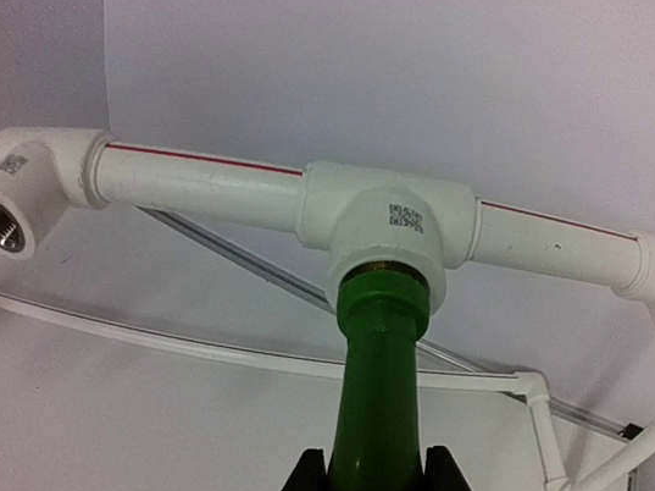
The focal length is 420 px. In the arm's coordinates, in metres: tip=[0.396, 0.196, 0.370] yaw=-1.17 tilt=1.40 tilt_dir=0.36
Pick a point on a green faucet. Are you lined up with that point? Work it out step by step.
Green faucet: pixel (381, 385)
Where the gripper would land if it went straight down: (385, 461)
Error right in the picture ≈ -0.003 m
Error up in the picture ≈ 0.012 m
Picture right, in the arm's axes = (cos(yaw), sin(yaw)) = (cos(-1.17), sin(-1.17)) = (0.390, -0.921)
Picture up, in the arm's axes = (-sin(yaw), cos(yaw)) = (0.921, 0.390)
Move = error right × picture right + error up × picture up = -0.003 × (0.390, -0.921) + 0.012 × (0.921, 0.390) = (0.010, 0.007) m
New position = tip + move = (0.396, 0.196) + (0.010, 0.007) = (0.406, 0.203) m
Distance to move = √(0.010² + 0.007²) = 0.012 m
Lined up (within 0.02 m)? 0.012 < 0.02, so yes
